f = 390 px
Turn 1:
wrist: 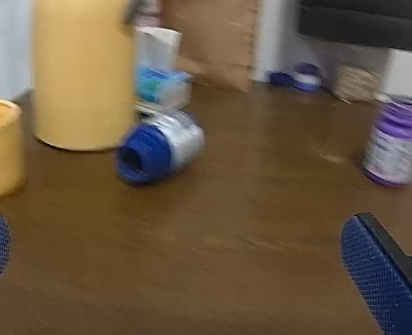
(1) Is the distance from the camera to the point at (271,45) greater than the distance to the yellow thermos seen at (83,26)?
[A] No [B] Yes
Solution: [B]
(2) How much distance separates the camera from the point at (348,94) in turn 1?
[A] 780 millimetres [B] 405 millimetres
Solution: [A]
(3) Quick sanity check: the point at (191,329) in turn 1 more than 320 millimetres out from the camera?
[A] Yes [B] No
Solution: [B]
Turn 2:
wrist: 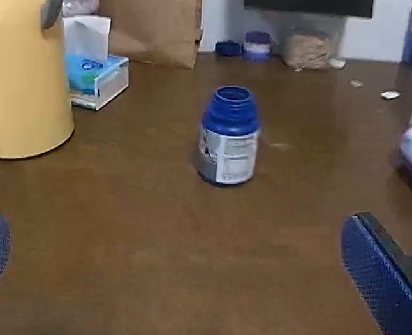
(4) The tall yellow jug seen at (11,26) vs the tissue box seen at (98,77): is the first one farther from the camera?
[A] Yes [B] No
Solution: [B]
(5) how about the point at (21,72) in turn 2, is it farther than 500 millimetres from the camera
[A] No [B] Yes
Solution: [A]
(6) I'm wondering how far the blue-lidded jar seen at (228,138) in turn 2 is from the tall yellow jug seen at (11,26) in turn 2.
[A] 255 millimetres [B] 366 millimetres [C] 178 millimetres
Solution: [A]
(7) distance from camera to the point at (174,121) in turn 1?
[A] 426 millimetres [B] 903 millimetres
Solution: [A]
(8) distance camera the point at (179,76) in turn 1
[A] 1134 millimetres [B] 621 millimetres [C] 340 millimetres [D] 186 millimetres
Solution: [B]
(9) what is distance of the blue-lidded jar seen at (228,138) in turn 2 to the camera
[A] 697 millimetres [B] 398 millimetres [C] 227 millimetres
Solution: [B]
